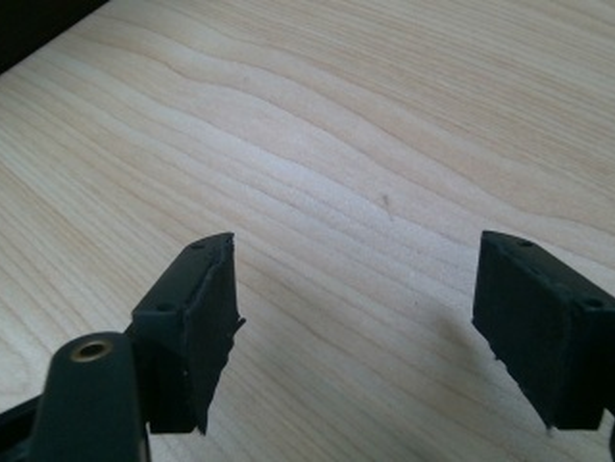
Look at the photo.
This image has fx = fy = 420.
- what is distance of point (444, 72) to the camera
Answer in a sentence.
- From the lens, point (444, 72) is about 0.157 m away.
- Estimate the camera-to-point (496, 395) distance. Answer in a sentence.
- Point (496, 395) has a depth from the camera of 0.105 m.
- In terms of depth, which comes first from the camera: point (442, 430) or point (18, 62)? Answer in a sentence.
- Of the two, point (442, 430) and point (18, 62), the one nearest the camera is point (442, 430).
